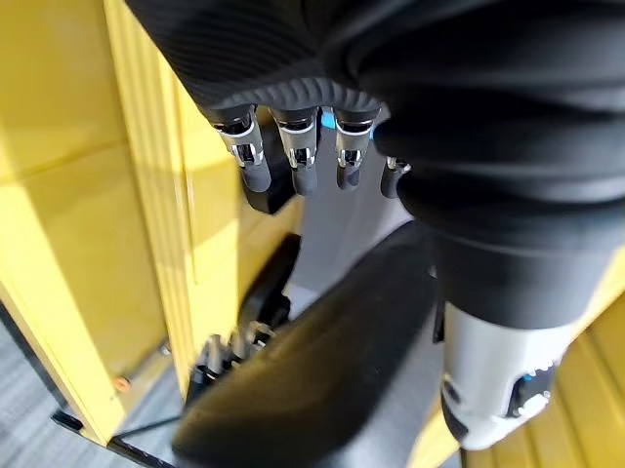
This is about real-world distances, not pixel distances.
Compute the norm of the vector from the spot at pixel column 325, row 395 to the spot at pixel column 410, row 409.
0.040 m
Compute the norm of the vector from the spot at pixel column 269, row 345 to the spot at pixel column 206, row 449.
0.068 m
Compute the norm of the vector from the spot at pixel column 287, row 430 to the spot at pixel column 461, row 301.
0.091 m
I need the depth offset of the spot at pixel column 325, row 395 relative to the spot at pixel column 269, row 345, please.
-0.054 m
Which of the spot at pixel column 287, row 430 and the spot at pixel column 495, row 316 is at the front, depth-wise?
the spot at pixel column 495, row 316
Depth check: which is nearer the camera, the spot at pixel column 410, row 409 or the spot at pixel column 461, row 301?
the spot at pixel column 461, row 301
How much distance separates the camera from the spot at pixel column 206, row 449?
0.125 m
